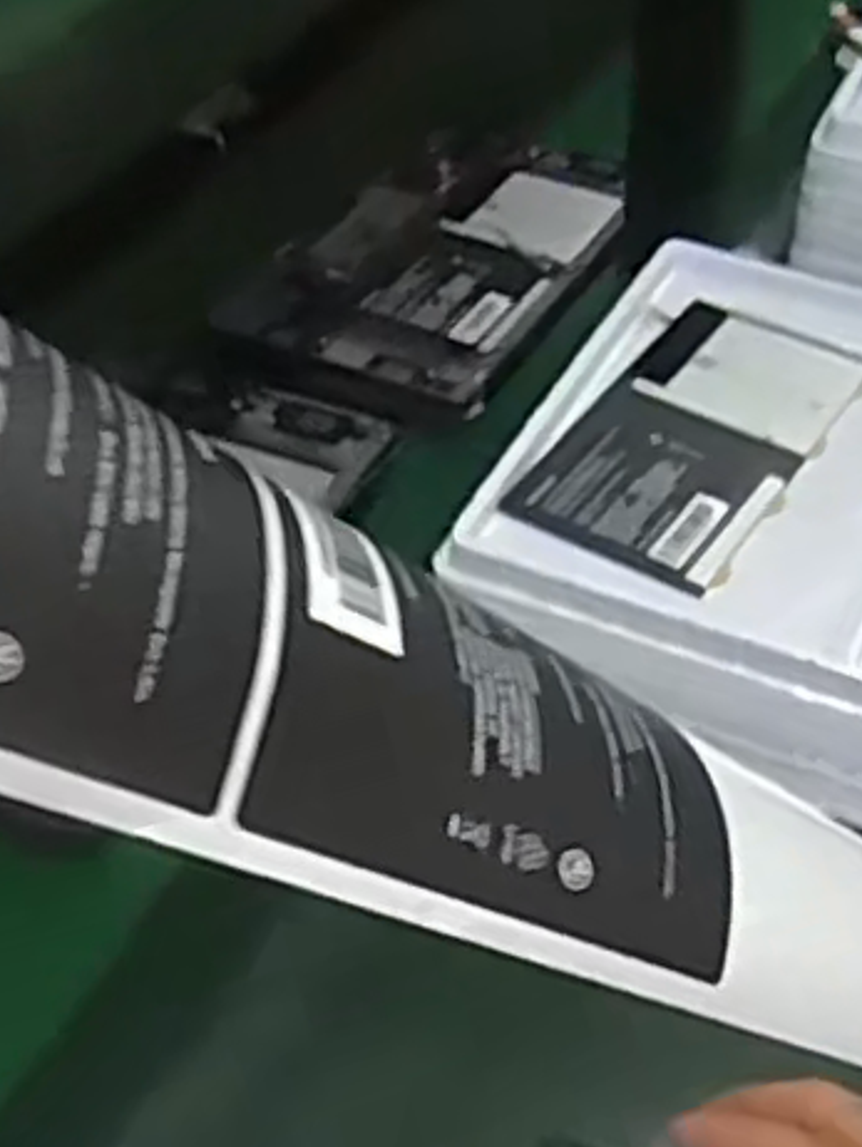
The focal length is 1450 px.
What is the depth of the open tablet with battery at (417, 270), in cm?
78.2
